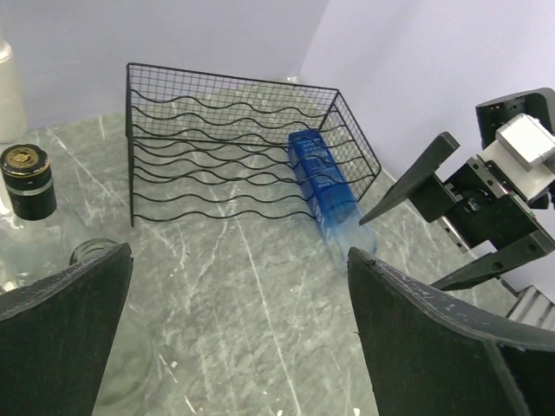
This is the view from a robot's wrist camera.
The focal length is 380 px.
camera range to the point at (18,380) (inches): 3
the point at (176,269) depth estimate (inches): 21
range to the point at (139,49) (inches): 25
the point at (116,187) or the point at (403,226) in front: point at (116,187)
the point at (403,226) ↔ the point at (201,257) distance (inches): 16
